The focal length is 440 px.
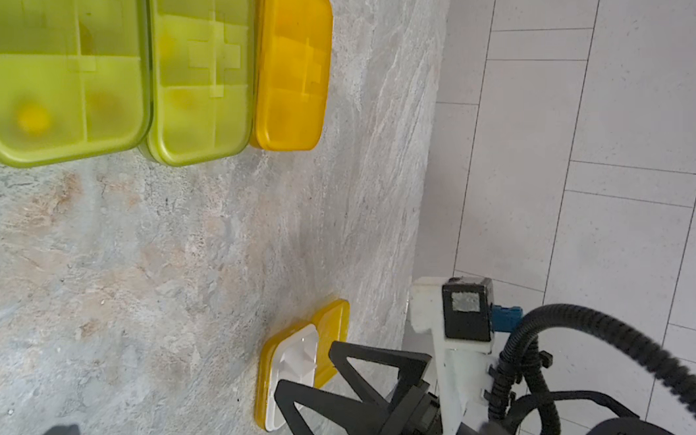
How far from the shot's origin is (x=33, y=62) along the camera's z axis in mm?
122

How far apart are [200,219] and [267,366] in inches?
5.37

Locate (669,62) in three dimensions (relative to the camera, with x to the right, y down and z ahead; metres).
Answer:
(0.360, -0.169, 0.566)

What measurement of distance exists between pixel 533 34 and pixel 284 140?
481mm

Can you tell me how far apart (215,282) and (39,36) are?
0.165 m

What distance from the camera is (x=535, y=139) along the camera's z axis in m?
0.631

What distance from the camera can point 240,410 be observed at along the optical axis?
12.32 inches

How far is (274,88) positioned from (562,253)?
20.44 inches

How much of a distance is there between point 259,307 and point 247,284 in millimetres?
25

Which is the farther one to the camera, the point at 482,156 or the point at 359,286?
the point at 482,156

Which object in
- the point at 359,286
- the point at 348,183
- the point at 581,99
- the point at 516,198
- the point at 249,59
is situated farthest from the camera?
the point at 516,198

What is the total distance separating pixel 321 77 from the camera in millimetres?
287

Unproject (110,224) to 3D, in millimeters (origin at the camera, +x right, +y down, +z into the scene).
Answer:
(-107, 3, 183)

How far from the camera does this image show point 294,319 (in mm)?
360

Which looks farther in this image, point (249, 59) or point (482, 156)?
point (482, 156)

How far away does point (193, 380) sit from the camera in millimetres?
258

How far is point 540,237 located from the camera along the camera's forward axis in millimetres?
647

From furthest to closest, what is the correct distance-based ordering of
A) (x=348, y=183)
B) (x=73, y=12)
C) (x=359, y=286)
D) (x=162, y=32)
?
(x=359, y=286) > (x=348, y=183) > (x=162, y=32) > (x=73, y=12)

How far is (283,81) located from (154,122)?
0.309ft

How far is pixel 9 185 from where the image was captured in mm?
140

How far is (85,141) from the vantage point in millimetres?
144

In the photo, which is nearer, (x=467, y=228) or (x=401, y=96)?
(x=401, y=96)

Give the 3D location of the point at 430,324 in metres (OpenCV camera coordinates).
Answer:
(0.051, 0.065, 0.309)
